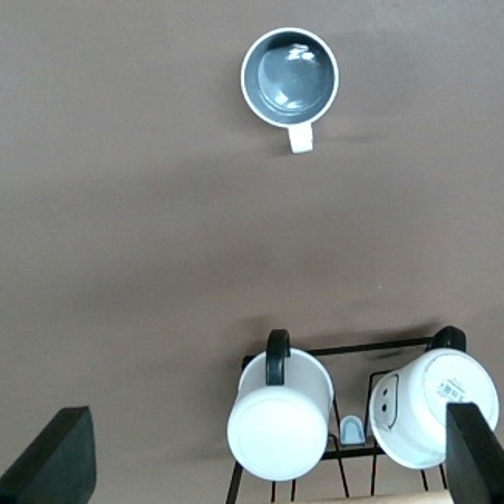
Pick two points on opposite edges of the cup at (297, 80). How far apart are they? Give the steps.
True span ≈ 8.5 cm
Endpoints: (261, 117), (329, 49)
Span in pixels = √((329 - 261)² + (117 - 49)²) = 96 px
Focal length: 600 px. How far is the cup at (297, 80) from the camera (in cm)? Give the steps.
Depth = focal length × true span / span in pixels = 600 × 8.5 / 96 = 53.1 cm
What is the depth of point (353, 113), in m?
0.598
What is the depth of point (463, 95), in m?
0.590
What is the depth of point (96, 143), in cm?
61.3
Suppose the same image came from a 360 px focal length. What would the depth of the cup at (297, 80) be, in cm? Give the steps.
Depth = focal length × true span / span in pixels = 360 × 8.5 / 96 = 31.9 cm
